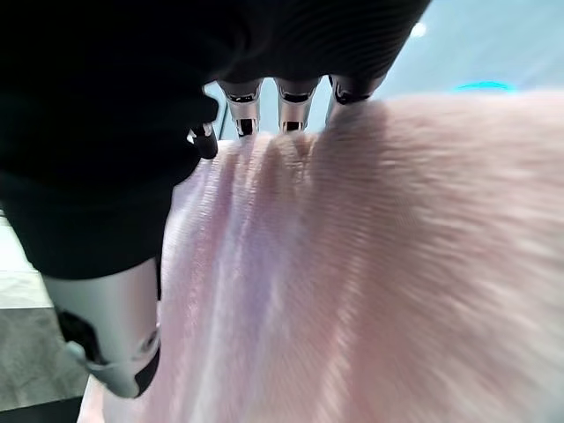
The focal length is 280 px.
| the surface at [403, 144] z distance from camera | 10.0 cm. |
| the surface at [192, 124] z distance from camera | 6.2 cm. |
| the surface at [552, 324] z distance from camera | 6.3 cm. |
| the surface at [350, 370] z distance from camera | 10.2 cm. |
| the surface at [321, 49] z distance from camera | 7.4 cm. |
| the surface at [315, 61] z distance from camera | 7.9 cm. |
